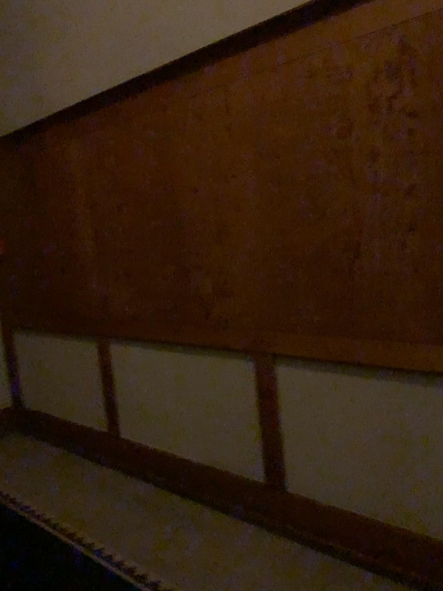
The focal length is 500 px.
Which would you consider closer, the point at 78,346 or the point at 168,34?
the point at 168,34

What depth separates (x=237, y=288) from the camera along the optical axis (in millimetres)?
2318

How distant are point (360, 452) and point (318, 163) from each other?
3.89 ft

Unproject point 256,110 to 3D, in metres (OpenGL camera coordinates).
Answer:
(0.15, 0.76, -2.10)

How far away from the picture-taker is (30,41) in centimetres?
321

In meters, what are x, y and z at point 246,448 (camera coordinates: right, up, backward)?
(0.13, -0.79, -2.46)

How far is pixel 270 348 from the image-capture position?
88.8 inches

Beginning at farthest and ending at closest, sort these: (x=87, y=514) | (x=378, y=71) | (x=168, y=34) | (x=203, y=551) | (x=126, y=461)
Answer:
(x=126, y=461)
(x=87, y=514)
(x=168, y=34)
(x=203, y=551)
(x=378, y=71)

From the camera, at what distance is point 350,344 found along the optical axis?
197cm

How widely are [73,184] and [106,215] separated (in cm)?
36

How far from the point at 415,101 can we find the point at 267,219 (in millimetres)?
734

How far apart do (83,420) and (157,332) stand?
113cm

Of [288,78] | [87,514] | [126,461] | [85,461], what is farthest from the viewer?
[85,461]

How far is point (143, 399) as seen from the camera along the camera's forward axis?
2.97 metres

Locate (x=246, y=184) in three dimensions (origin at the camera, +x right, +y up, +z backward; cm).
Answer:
(12, 46, -219)

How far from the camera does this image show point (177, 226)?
2518mm

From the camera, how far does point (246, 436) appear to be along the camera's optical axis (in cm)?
245

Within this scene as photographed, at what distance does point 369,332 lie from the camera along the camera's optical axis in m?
1.91

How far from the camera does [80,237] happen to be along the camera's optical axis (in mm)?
3092

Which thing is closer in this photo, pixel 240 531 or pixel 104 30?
pixel 240 531

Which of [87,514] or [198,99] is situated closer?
[198,99]

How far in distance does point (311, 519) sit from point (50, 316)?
2.22 m

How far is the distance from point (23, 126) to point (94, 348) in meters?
1.60
